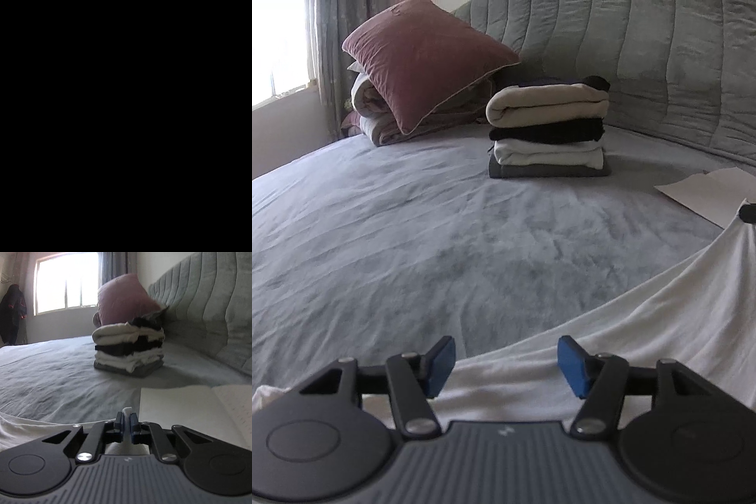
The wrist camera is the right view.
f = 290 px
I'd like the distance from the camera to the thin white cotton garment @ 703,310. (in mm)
Around 177 millimetres.
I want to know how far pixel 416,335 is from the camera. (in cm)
Around 18.8 centimetres.
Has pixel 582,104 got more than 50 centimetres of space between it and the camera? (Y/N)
N.
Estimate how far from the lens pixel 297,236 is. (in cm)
Around 35.3 centimetres.
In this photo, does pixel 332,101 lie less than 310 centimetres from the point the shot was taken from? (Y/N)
Y.
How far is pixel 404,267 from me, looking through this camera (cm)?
Around 26.0 centimetres.
